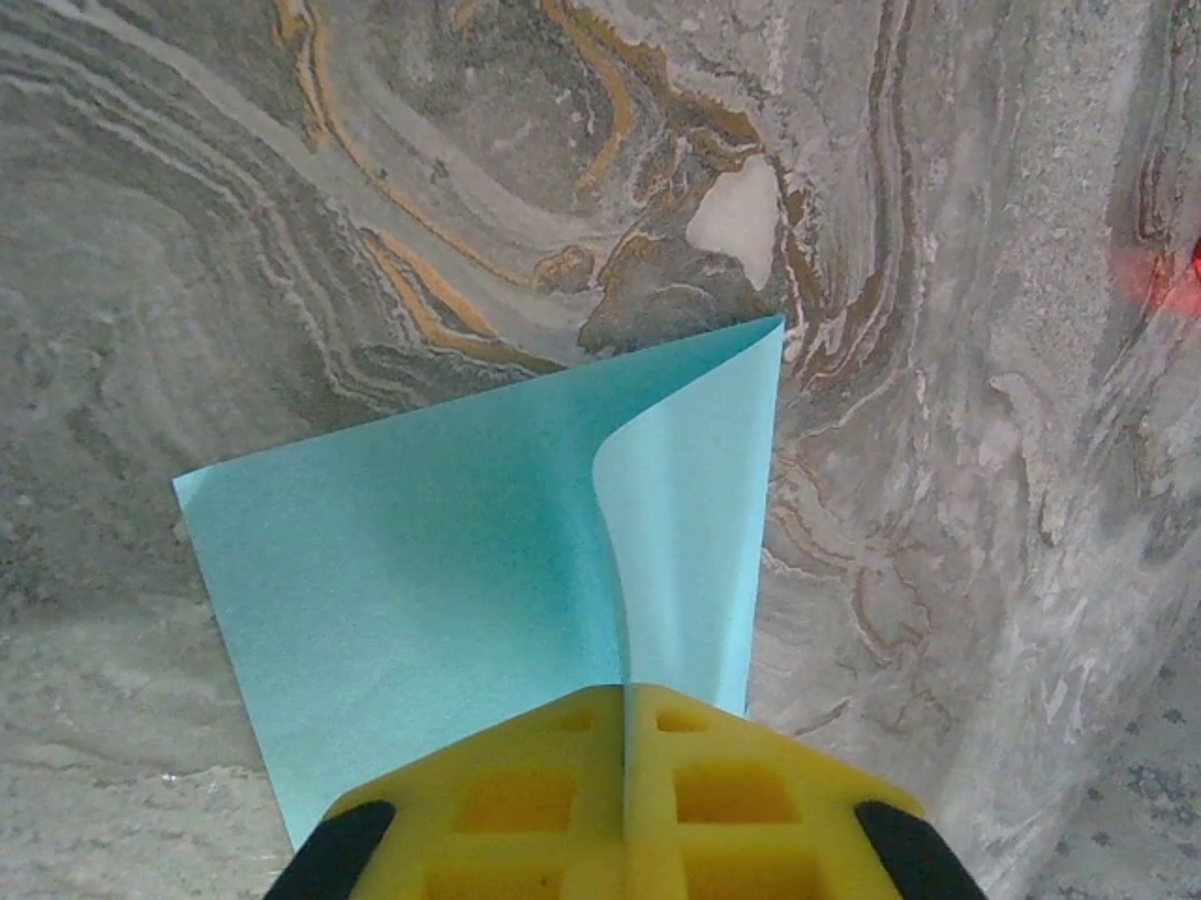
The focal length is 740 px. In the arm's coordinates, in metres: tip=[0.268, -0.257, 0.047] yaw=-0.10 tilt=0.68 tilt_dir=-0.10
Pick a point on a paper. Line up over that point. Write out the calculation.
Paper: at (434, 565)
Spot straight below the gripper: (504, 617)
Error right in the image ≈ -0.009 m
Error up in the image ≈ 0.012 m
Image right, in the arm's axes = (cos(yaw), sin(yaw)) = (cos(-0.10), sin(-0.10)) = (0.995, -0.100)
Image up, in the arm's axes = (-sin(yaw), cos(yaw)) = (0.100, 0.995)
Move = error right * image right + error up * image up = -0.009 * (0.995, -0.100) + 0.012 * (0.100, 0.995) = (-0.008, 0.013) m
New position = tip + move = (0.268, -0.257) + (-0.008, 0.013) = (0.260, -0.244) m
Distance to move = sqrt((-0.008)^2 + 0.013^2) = 0.015 m
Lined up to begin with (within 0.02 m)? 0.015 < 0.02, so yes
